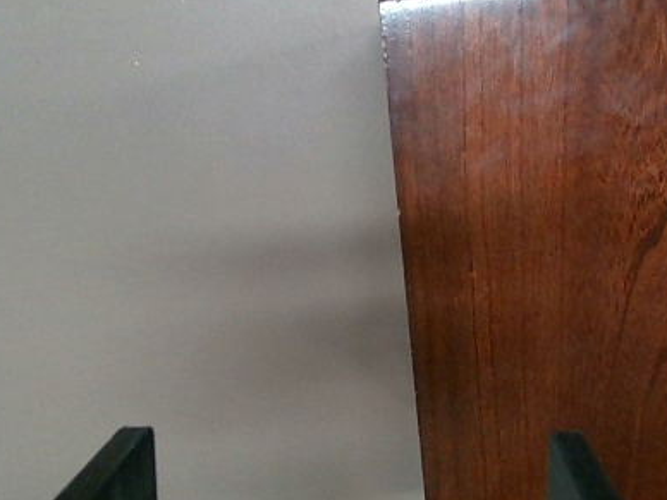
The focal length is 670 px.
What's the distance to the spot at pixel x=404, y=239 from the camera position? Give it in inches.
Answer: Around 14.0 inches
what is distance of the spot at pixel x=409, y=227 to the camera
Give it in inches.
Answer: Around 13.9 inches
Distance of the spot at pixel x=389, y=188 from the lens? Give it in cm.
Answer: Around 56.0 centimeters
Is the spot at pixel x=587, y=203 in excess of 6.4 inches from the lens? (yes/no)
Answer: Yes
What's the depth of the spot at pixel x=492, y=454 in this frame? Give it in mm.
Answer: Around 385 millimeters
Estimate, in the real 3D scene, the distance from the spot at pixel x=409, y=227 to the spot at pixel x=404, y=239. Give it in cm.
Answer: Around 0.7 centimeters
